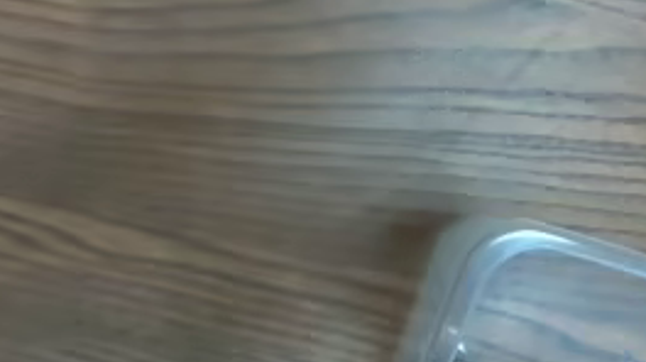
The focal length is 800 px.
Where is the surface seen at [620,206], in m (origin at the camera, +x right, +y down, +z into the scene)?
(0.122, 0.010, 0.315)

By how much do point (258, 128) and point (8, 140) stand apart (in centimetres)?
9.4

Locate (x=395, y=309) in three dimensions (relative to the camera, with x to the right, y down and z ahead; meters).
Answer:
(0.030, 0.052, 0.319)

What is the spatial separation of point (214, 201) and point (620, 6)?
0.578 ft

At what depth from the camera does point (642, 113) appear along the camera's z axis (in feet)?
1.023

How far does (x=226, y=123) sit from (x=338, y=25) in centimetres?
5.7

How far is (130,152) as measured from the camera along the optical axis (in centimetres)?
31.3

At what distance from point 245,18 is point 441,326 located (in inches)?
5.63

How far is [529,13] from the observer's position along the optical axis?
30.8cm

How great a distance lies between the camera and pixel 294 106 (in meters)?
0.312

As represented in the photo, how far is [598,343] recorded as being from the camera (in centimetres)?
32.1

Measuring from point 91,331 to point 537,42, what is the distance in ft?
0.685

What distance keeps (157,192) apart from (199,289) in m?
0.042

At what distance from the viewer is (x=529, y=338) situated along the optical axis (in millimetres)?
321

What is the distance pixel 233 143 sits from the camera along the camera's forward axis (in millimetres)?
313

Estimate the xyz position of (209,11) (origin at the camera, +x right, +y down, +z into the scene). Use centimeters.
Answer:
(-4.2, -6.3, 30.8)

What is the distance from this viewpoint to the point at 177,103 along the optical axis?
1.021ft

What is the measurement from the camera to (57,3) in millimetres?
308
